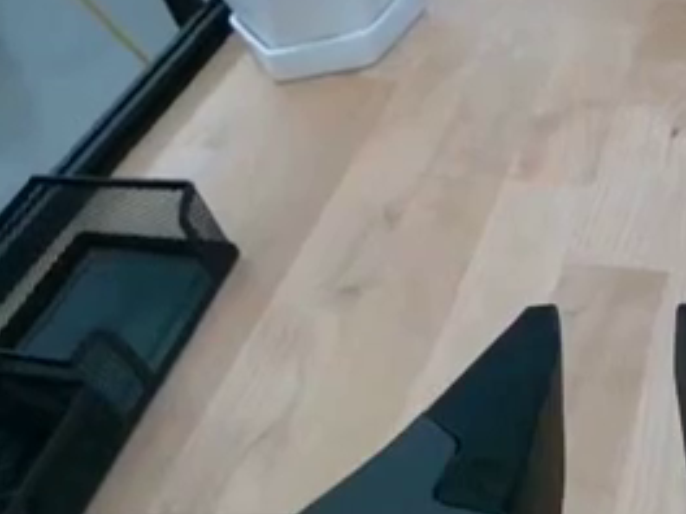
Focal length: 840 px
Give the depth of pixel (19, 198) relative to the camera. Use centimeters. I'd estimate 49 cm.
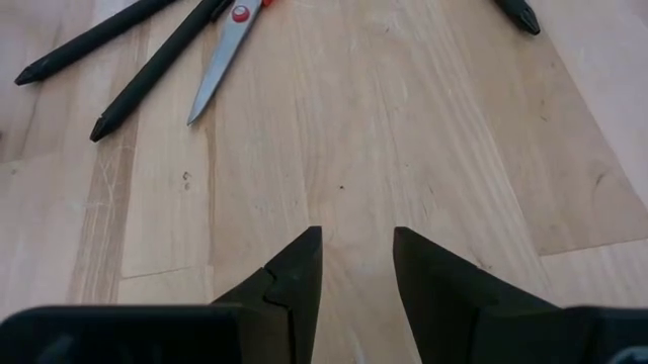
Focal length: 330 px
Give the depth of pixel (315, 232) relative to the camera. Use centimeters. I'd estimate 10 cm.
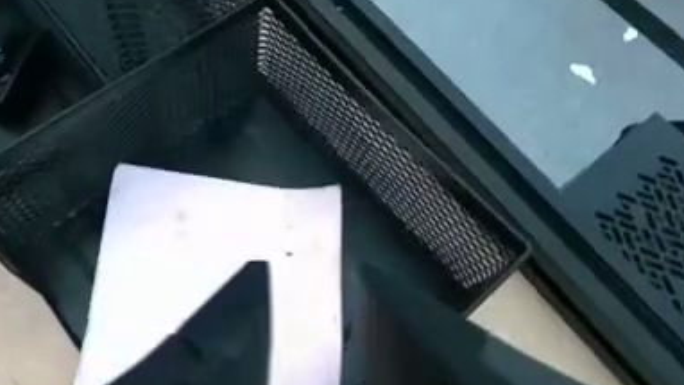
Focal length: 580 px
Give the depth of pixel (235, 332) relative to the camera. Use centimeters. I'd estimate 7 cm.
